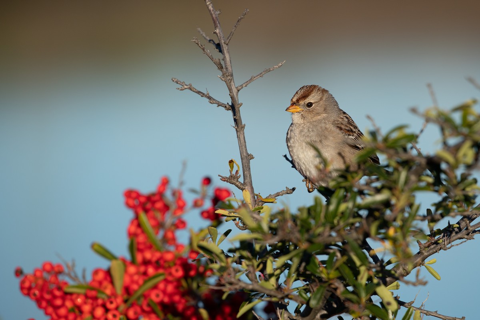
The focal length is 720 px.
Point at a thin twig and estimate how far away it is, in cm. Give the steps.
Position in the image: (200, 93)
Endpoints: (172, 79), (230, 109)
Span in pixels = sqrt((230 - 172)^2 + (109 - 79)^2) = 65 px
Physical span: about 4.8 cm
Depth = focal length * physical span / span in pixels = 720 * 4.8 / 65 = 53.2 cm
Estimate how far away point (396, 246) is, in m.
0.417
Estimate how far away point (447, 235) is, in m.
0.501
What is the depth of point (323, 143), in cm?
71.4
